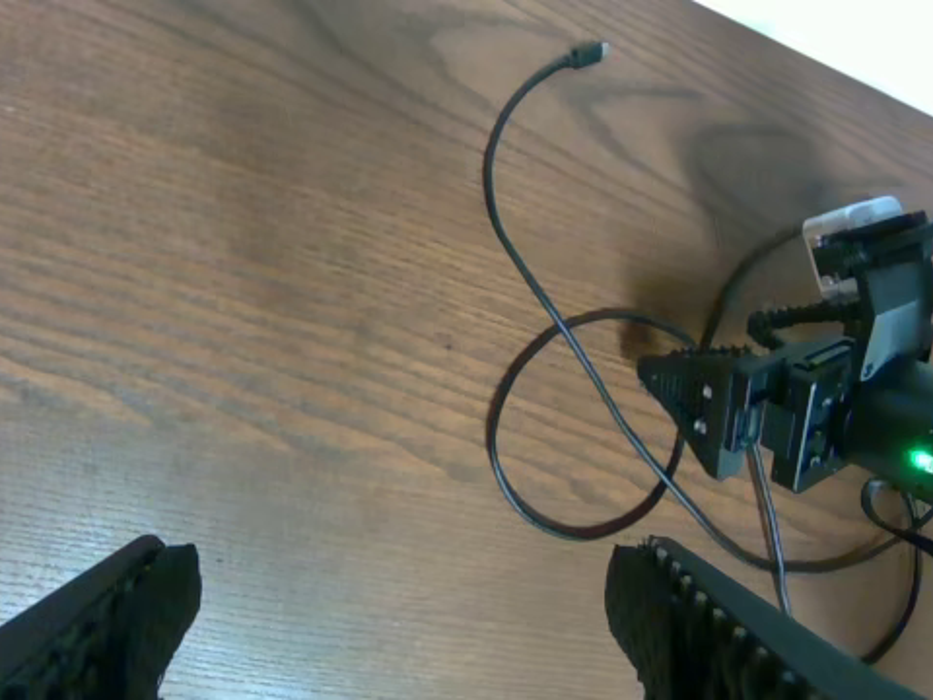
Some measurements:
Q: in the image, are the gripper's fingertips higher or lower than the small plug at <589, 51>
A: In the image, the gripper's fingertips appear lower than the small plug at <589, 51>.
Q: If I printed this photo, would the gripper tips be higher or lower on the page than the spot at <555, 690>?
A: The gripper tips are higher in the photo.
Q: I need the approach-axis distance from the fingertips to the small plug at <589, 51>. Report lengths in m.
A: The approach-axis offset between the TCP and the small plug at <589, 51> is 0.378 meters.
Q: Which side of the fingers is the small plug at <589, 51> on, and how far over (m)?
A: In the left-right direction, the small plug at <589, 51> is displaced from the claw by 0.118 meters right.
